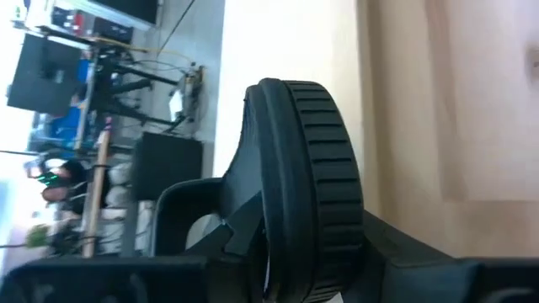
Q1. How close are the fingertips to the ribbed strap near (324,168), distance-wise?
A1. About 40 millimetres from the ribbed strap near (324,168).

